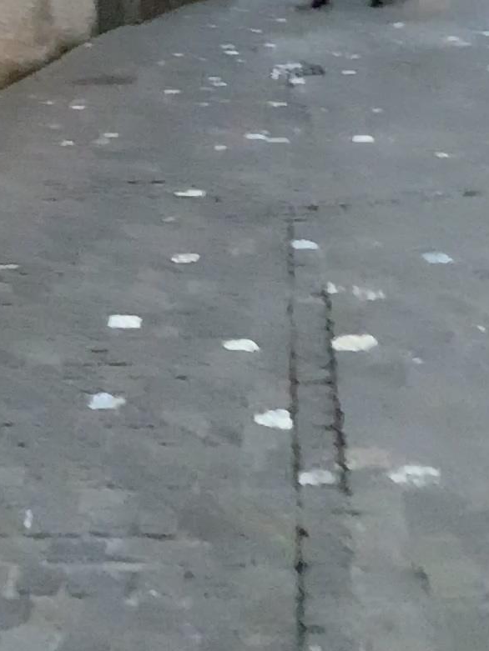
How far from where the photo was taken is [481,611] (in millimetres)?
2273

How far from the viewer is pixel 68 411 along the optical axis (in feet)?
10.4

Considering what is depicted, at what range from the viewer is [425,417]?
308cm

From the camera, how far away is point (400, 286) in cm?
400

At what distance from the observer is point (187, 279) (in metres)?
4.13

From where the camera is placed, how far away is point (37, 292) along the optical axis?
13.2ft

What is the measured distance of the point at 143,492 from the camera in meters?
2.75

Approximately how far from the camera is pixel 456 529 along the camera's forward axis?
2.55 metres

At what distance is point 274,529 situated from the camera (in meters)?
2.59
